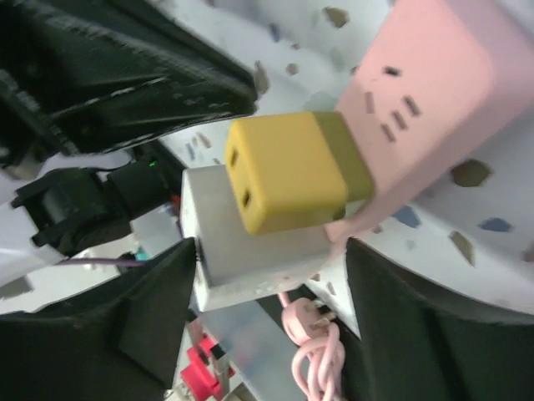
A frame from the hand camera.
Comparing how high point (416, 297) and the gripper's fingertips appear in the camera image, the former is lower.
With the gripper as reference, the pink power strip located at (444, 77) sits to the right.
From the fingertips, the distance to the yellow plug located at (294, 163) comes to 49 mm.
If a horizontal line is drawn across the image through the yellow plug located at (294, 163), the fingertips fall below it.
